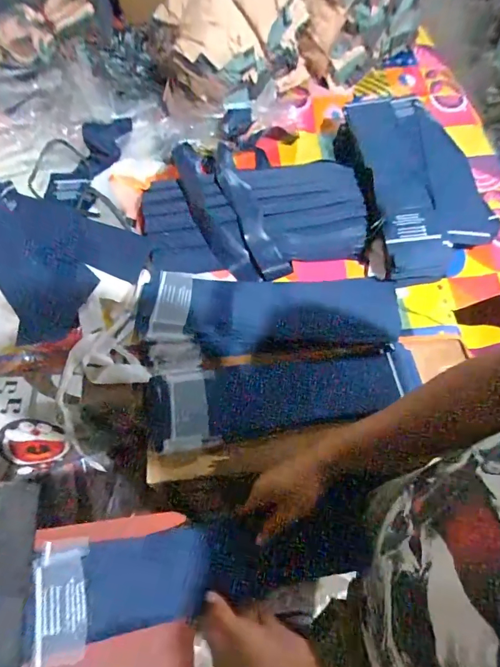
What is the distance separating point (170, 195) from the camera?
2.644 ft

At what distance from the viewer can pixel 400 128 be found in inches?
37.57

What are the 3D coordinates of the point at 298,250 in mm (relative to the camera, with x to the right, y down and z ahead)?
(103, -165, 823)

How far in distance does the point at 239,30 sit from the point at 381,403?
2.887 feet

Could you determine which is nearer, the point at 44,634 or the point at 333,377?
the point at 44,634

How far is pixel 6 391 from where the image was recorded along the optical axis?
716 millimetres

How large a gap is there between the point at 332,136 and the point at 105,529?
0.936 metres

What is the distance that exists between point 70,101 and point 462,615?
131.6cm

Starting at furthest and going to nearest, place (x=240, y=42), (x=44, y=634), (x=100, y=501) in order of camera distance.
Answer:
(x=100, y=501) → (x=240, y=42) → (x=44, y=634)

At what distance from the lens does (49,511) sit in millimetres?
998

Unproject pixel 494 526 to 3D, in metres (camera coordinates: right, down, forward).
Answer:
(0.175, 0.139, 0.266)

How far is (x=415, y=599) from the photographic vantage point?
296 mm

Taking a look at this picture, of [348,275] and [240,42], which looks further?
[240,42]

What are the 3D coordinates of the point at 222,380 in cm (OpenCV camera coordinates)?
(-5.0, 9.4, 73.9)

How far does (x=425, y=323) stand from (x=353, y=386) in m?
0.204

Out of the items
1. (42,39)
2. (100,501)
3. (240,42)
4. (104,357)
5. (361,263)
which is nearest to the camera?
(104,357)

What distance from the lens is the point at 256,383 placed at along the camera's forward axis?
74.0 centimetres

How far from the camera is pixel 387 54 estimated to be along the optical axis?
3.591 ft

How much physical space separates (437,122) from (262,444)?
0.886 m

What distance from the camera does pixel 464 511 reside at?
11.73 inches

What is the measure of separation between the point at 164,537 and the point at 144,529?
29mm

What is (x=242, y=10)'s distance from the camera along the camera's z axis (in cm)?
93.9

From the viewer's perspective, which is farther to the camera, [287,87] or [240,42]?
[287,87]
